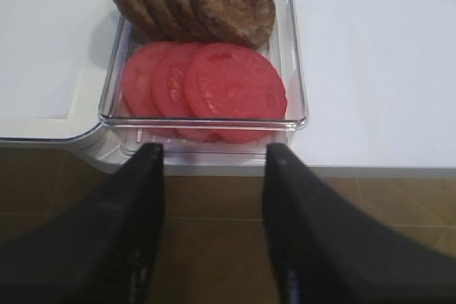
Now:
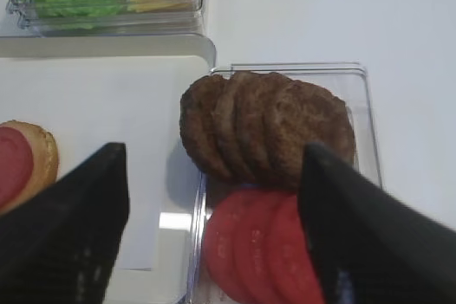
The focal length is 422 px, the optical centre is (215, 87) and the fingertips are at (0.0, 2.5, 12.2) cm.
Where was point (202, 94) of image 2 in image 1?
out of view
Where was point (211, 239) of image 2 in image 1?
[130, 76]
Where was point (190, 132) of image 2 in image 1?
out of view
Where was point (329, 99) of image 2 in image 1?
out of view
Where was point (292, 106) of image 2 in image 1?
out of view
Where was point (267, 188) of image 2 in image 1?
[187, 40]
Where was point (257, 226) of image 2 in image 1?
[177, 65]
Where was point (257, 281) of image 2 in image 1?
[173, 105]
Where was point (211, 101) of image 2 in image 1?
out of view
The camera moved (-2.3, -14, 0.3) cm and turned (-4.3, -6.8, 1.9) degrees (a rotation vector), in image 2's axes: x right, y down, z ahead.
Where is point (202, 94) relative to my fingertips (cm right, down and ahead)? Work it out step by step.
In image 1: out of view, so can't triangulate
Depth ≈ 32.5 cm
Right of the camera = (x - centre x) · depth / focal length = (202 - 215) · 32.5 / 422 = -1.0 cm
Down from the camera = (y - centre y) · depth / focal length = (94 - 87) · 32.5 / 422 = 0.5 cm
Offset = (right, down, depth) - fingertips = (-1.0, 0.5, 32.5) - (0.0, 2.5, 12.2) = (-1.0, -2.0, 20.3) cm
If I closed now, would that point be between the fingertips? no
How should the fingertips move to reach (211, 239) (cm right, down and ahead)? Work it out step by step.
In image 1: (130, 76)
Lens distortion: small
With the camera's turn undone = (130, 76) rotated by (4.3, 6.8, -1.9) degrees = (180, 47)
Disparity in y = 47 - 239 = -192 px
Pixels from centre = 47 - 87 = -40 px
Depth = (focal length · move down - pixels from centre · move ahead) / disparity = (422 · (-14) - (-40) · 0.3) / (-192) = (-5908 - (-12)) / (-192) = -5896 / (-192) = 30.7 cm
Right of the camera = (x - centre x) · depth / focal length = (211 - 215) · 30.7 / 422 = -0.3 cm
Down from the camera = (y - centre y) · depth / focal length = (239 - 87) · 30.7 / 422 = 11.1 cm
Offset = (right, down, depth) - fingertips = (-0.3, 11.1, 30.7) - (0.0, 2.5, 12.2) = (-0.3, 8.6, 18.5) cm
If I closed now, would that point be between the fingertips? no
